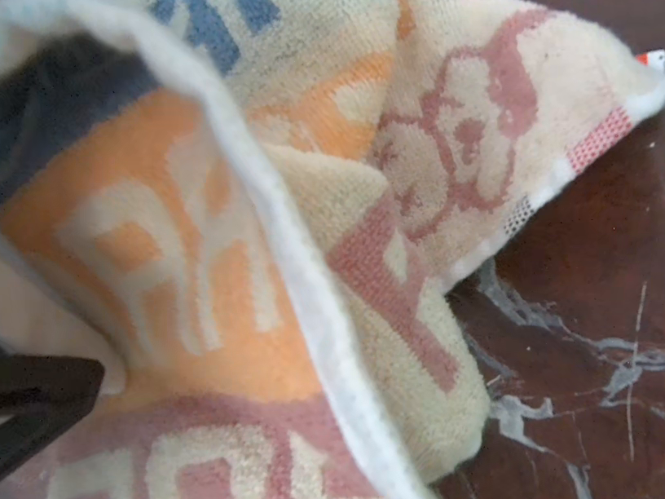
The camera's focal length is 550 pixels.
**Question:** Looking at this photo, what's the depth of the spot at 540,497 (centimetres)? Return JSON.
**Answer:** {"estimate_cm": 12.8}

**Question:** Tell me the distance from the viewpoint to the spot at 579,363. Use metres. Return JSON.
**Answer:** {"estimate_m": 0.135}

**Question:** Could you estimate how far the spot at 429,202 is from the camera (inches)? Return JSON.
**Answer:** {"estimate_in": 6.0}

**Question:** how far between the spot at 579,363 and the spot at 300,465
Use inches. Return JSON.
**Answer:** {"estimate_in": 3.0}

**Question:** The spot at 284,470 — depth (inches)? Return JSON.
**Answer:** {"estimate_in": 4.6}

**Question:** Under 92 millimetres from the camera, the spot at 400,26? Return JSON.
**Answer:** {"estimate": false}

